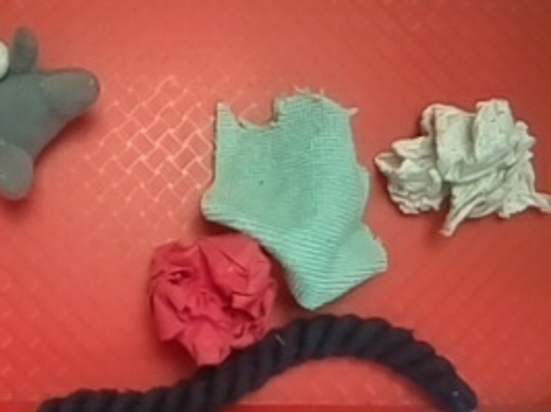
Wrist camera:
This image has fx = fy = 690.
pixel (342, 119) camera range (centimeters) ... 28
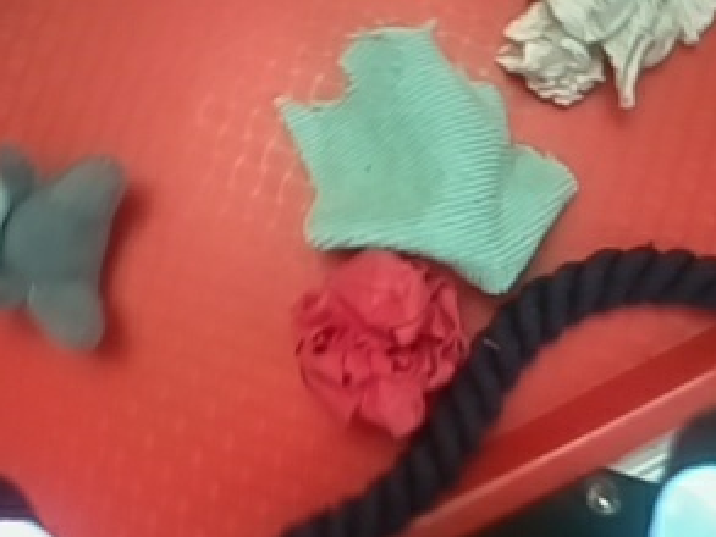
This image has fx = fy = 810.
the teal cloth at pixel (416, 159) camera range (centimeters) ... 22
